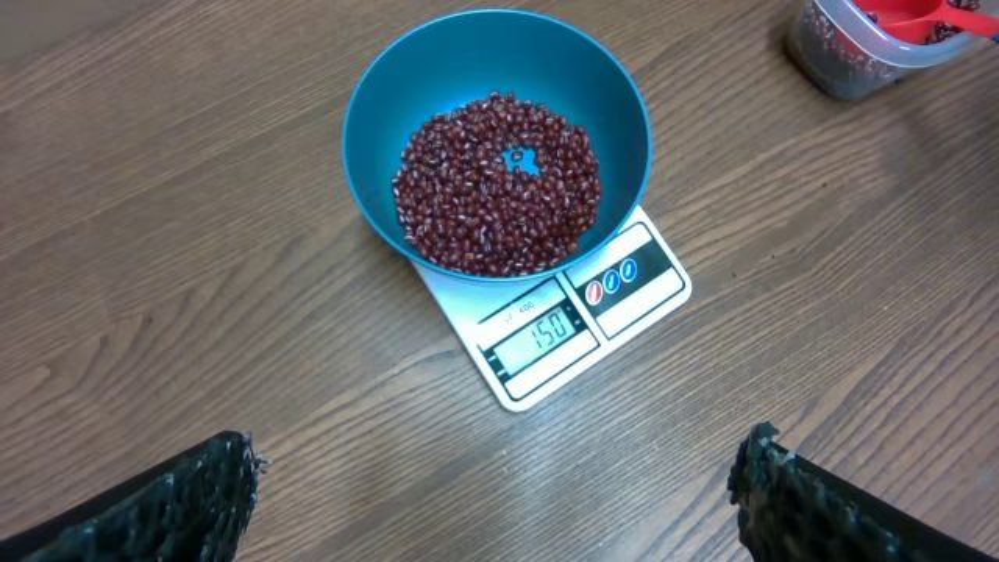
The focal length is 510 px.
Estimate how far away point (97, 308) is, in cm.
34.8
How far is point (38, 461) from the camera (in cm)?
31.9
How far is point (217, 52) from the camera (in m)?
0.411
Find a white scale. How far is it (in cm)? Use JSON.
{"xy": [539, 328], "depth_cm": 33.1}
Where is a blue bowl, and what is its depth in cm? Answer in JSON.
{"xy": [484, 52], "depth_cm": 32.0}
